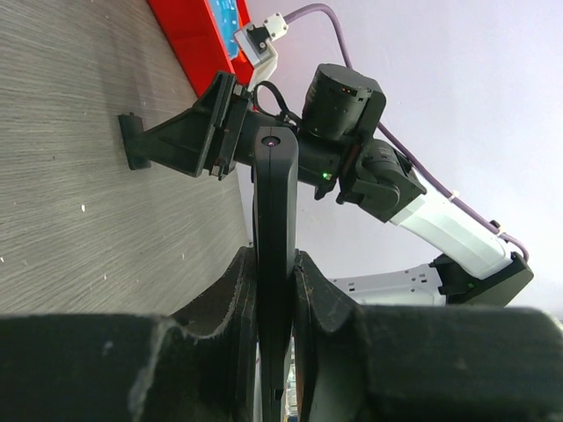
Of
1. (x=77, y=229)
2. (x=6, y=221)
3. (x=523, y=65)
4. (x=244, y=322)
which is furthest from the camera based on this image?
(x=523, y=65)

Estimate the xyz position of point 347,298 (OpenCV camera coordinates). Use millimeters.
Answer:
(16, 22, 88)

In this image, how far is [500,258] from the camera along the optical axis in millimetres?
419

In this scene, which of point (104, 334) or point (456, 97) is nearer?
point (104, 334)

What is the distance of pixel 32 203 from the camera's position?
0.230 metres

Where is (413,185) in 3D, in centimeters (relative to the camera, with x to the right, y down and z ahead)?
(13.6, -2.9, 35.6)

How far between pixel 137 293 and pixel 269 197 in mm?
291

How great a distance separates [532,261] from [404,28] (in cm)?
60.5

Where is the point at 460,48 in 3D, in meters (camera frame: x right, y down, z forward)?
(0.381, -0.351, 0.730)

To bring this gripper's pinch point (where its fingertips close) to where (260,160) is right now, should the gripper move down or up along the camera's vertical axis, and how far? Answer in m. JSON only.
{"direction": "up", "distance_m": 0.033}

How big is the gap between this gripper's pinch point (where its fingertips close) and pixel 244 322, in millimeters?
75

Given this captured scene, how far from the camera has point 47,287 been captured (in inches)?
9.16

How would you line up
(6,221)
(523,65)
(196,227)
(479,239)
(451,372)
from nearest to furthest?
(451,372)
(6,221)
(479,239)
(196,227)
(523,65)

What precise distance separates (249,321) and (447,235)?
1.254 ft

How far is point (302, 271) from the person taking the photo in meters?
0.109

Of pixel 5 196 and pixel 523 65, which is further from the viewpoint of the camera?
pixel 523 65

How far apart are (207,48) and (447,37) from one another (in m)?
0.539

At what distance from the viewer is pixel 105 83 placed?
328 mm

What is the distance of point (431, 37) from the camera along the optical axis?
2.404 ft

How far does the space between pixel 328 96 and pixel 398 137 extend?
52.6 centimetres

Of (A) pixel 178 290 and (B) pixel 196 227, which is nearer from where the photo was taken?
(A) pixel 178 290

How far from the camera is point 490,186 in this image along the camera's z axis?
2.540ft

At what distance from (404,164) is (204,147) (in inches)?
8.56

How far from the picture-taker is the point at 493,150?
2.491 feet

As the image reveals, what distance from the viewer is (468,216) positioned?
408 millimetres

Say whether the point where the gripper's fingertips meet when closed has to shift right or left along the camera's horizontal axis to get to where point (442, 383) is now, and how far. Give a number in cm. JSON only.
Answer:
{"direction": "right", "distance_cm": 1.8}

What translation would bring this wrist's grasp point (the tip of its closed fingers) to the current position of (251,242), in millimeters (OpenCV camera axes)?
(-71, 52, 677)
